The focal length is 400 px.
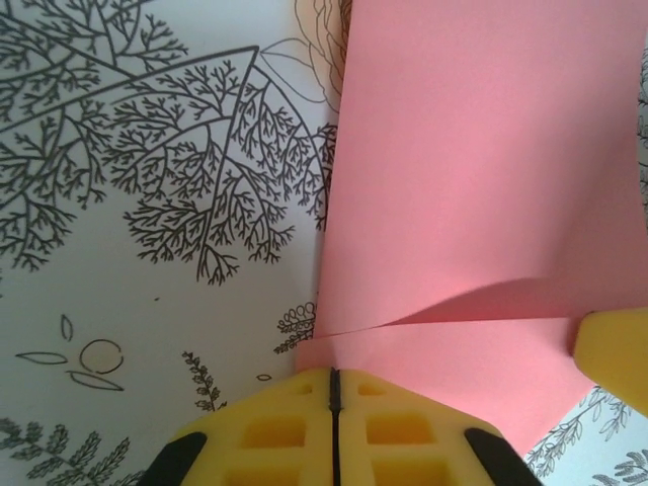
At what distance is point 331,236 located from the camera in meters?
0.090

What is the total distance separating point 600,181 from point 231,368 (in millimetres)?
118

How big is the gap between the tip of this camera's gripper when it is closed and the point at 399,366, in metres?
0.018

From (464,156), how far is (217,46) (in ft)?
0.203

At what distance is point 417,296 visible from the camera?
0.099 m

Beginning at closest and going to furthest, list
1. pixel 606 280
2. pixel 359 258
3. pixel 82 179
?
1. pixel 82 179
2. pixel 359 258
3. pixel 606 280

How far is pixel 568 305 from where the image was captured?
0.386ft

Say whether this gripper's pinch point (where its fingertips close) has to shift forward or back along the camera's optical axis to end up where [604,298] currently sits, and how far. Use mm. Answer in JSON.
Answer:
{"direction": "forward", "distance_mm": 30}

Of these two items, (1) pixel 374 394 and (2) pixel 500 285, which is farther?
(2) pixel 500 285

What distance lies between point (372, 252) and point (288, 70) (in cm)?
4.4

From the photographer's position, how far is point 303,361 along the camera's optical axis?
0.093 m

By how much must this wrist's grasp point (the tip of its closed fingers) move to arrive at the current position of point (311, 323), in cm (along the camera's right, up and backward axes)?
(-0.6, 1.6, 0.1)

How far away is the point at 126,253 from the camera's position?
2.96 inches

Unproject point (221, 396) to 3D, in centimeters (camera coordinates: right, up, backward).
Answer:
(-2.4, -3.4, -8.7)

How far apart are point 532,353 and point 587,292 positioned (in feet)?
0.093

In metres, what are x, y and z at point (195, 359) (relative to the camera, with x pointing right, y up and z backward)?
(-0.028, -0.025, -0.084)

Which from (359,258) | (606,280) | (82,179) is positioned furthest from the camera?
(606,280)

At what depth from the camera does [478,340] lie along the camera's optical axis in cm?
10.7

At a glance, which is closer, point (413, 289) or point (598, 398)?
point (413, 289)

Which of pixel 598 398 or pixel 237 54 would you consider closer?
pixel 237 54

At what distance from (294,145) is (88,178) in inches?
1.55

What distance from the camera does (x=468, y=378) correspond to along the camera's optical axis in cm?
10.9

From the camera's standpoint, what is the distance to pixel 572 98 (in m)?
0.108

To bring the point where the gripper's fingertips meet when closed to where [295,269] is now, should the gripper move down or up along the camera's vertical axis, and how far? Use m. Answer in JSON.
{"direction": "up", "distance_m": 0.028}

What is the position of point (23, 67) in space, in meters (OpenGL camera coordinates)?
(-0.050, 0.029, -0.065)

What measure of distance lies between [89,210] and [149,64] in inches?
1.13

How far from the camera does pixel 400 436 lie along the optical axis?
0.238 feet
